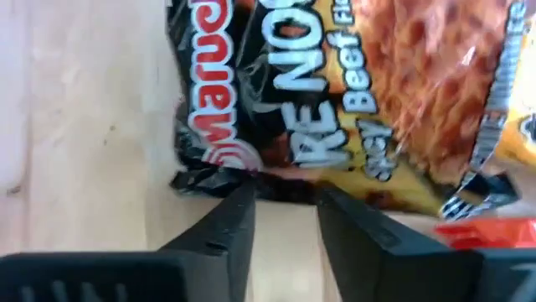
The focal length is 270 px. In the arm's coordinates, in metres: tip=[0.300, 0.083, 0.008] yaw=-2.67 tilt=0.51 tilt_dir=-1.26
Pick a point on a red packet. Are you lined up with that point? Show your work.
Red packet: pixel (505, 233)
Where the gripper would land: (291, 196)
Gap right in the picture ~ 0.085 m
Gap up in the picture ~ -0.014 m
Picture right, in the arm's axes = (cos(yaw), sin(yaw)) = (cos(-2.67), sin(-2.67)) = (-0.891, -0.454)
Picture up, in the arm's axes = (-sin(yaw), cos(yaw)) = (0.454, -0.891)
Move = gap right * picture right + gap up * picture up = 0.085 * (-0.891, -0.454) + (-0.014) * (0.454, -0.891) = (-0.082, -0.026) m
Target = tip + move = (0.300, 0.083) + (-0.082, -0.026) = (0.218, 0.057) m
Distance to move = sqrt((-0.082)**2 + (-0.026)**2) = 0.086 m
Lined up (within 0.02 m)? 0.086 >= 0.02, so no
